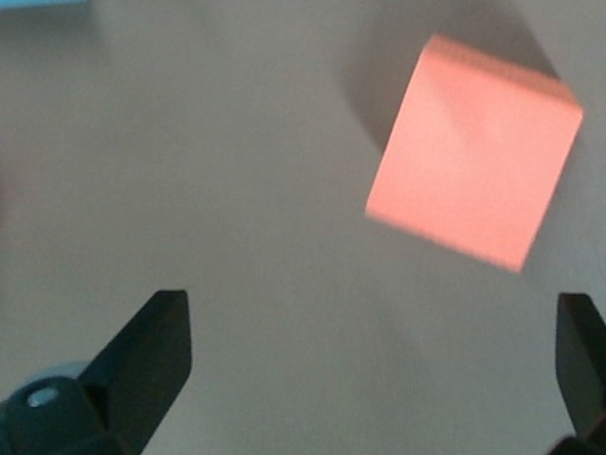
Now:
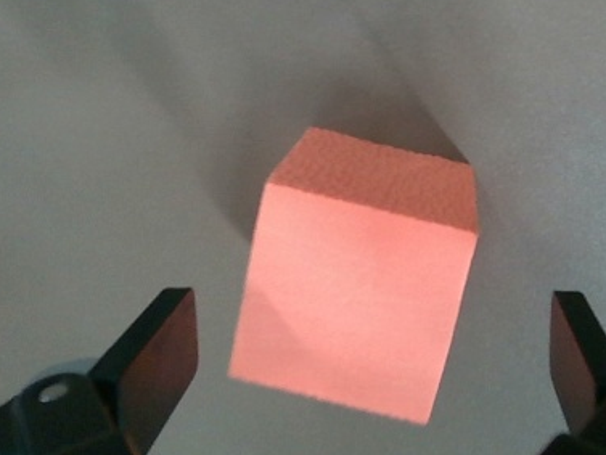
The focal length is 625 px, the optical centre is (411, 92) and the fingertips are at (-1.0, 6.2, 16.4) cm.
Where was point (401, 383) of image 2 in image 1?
[504, 231]
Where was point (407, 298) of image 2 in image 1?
[520, 159]
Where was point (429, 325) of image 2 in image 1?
[534, 183]
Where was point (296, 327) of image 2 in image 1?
[425, 175]
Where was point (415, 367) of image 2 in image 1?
[518, 218]
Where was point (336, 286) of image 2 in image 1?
[463, 144]
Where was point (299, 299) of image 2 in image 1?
[432, 152]
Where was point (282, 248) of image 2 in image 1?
[423, 110]
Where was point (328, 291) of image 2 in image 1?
[456, 148]
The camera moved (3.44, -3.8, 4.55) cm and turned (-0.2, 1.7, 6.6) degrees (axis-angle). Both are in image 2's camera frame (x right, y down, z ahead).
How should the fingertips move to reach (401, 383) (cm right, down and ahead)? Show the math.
Same point in image 1: (504, 231)
Lens distortion: small
Corrected for the turn = (504, 231) rotated by (0.2, -1.7, -6.6) degrees = (500, 218)
Shift in y = 218 - 383 = -165 px
Pixels from centre = 218 - 92 = 126 px
Depth = (focal length × move down - pixels from centre × move ahead) / shift = (625 × (-3.8) - 126 × 4.55) / (-165) = (-2375 - 573.3) / (-165) = -2948.3 / (-165) = 17.9 cm
Right of the camera = (x - centre x) × depth / focal length = (401 - 411) × 17.9 / 625 = -0.3 cm
Down from the camera = (y - centre y) × depth / focal length = (383 - 92) × 17.9 / 625 = 8.3 cm
Offset = (right, down, depth) - fingertips = (-0.3, 8.3, 17.9) - (-1.0, 6.2, 16.4) = (0.7, 2.1, 1.5) cm
Would the fingertips close on that exact spot? no
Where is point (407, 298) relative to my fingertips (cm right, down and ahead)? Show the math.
Same point in image 1: (520, 159)
Lens distortion: small
Corrected for the turn = (520, 159) rotated by (0.2, -1.7, -6.6) degrees = (508, 145)
Shift in y = 145 - 298 = -153 px
Pixels from centre = 145 - 92 = 53 px
Depth = (focal length × move down - pixels from centre × move ahead) / shift = (625 × (-3.8) - 53 × 4.55) / (-153) = (-2375 - 241.15) / (-153) = -2616.15 / (-153) = 17.1 cm
Right of the camera = (x - centre x) × depth / focal length = (407 - 411) × 17.1 / 625 = -0.1 cm
Down from the camera = (y - centre y) × depth / focal length = (298 - 92) × 17.1 / 625 = 5.6 cm
Offset = (right, down, depth) - fingertips = (-0.1, 5.6, 17.1) - (-1.0, 6.2, 16.4) = (0.9, -0.6, 0.7) cm
Would the fingertips close on that exact spot? maybe
